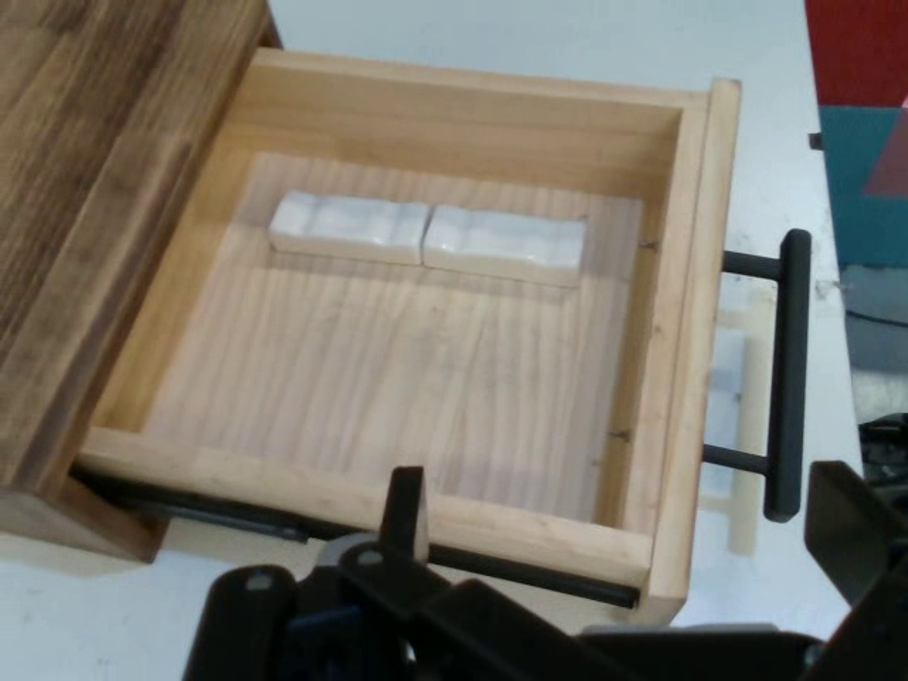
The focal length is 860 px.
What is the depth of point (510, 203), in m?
0.604
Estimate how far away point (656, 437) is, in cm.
41.7
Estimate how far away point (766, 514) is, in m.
0.453
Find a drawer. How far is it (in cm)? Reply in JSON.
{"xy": [275, 379], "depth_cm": 55.5}
